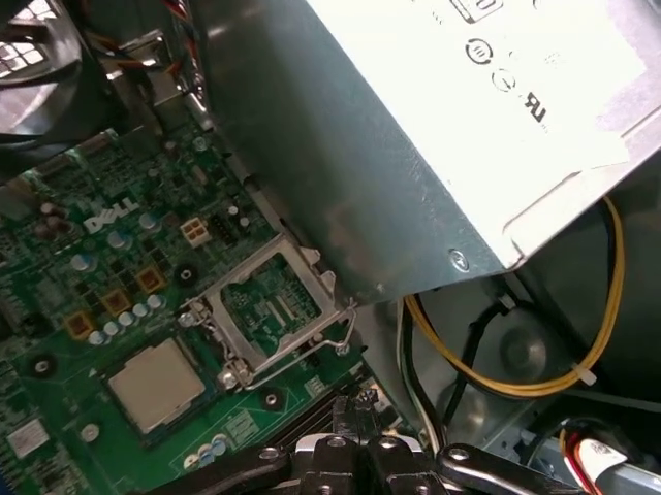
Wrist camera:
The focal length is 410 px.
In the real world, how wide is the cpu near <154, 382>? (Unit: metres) I'd estimate 0.035 m.
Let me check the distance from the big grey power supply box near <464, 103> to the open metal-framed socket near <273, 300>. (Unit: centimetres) ~14.9 cm
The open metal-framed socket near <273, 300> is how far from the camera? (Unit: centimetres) 21.1 cm, roughly.
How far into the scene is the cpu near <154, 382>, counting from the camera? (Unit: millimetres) Approximately 188 mm.
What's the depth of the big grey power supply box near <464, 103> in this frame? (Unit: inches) The camera is 3.4 in from the big grey power supply box near <464, 103>.
